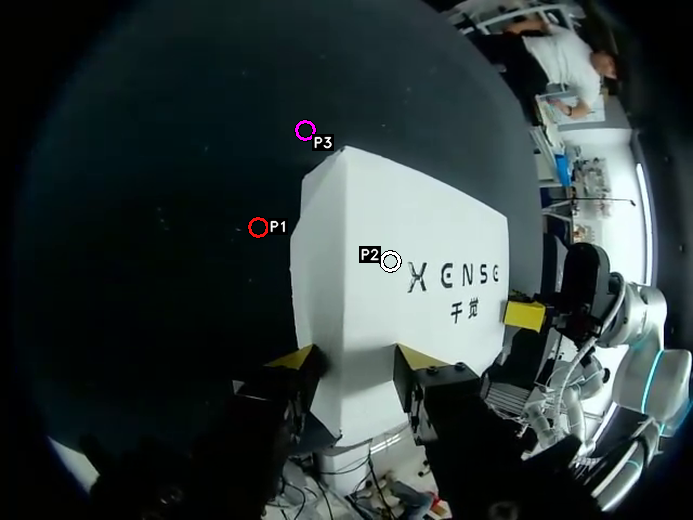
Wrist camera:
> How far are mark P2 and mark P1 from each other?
About 2.8 in apart.
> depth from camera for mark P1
Roughly 4.4 in from the viewpoint.
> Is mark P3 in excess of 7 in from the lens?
Nope
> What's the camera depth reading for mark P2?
Roughly 4.4 in.
